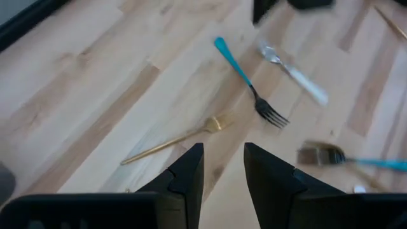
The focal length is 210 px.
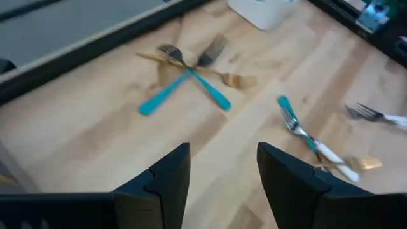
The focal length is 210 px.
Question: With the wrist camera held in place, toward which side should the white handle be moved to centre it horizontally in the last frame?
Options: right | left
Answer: left

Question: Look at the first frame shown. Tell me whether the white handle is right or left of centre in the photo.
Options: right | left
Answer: right

